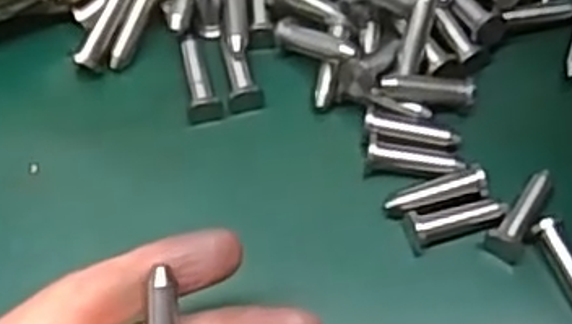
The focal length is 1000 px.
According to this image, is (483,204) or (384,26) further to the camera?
(384,26)

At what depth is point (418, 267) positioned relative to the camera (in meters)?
0.297

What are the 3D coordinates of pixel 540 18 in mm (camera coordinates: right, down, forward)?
(83, -46, 326)

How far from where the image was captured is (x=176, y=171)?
31.4 cm

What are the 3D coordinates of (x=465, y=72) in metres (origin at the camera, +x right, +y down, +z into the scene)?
(0.056, -0.028, 0.314)

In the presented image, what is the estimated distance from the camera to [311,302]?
0.293 metres

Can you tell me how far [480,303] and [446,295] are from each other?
0.010 m

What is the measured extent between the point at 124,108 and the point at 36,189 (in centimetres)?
3.9

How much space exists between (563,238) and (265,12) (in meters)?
0.118

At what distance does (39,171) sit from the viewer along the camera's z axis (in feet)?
1.032

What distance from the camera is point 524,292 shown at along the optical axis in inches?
11.56

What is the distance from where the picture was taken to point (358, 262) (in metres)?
0.297

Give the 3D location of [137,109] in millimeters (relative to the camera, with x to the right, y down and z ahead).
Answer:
(-49, -17, 323)

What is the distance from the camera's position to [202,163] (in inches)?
12.39

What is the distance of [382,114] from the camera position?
31.1 centimetres

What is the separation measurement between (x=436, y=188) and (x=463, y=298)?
33 millimetres

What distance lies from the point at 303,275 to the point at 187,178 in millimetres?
49

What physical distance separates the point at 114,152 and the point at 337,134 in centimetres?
7.1

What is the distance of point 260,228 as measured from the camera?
30.6cm
